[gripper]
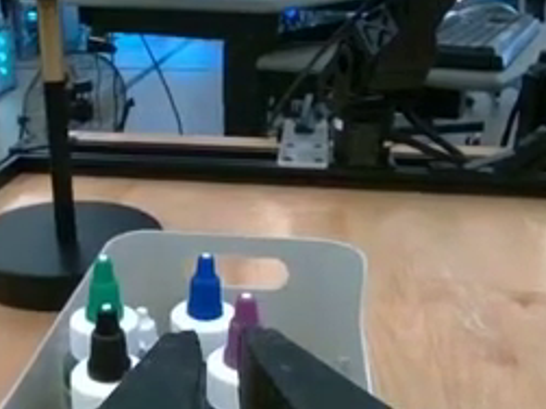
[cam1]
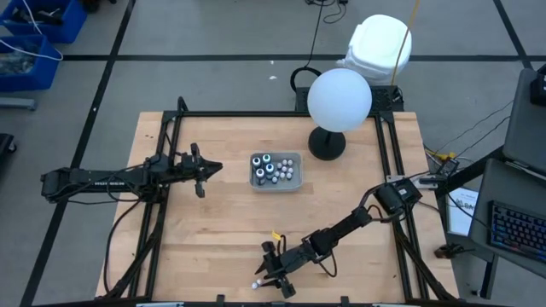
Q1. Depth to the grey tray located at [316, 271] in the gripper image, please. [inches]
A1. About 15.4 in.

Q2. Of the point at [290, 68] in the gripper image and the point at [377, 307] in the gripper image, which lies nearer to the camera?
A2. The point at [377, 307] in the gripper image.

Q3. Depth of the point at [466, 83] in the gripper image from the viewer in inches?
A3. About 37.6 in.

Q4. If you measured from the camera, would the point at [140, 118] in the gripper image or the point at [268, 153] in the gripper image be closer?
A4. The point at [268, 153] in the gripper image.

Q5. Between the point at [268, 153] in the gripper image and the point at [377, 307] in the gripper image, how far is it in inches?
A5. About 12.4 in.

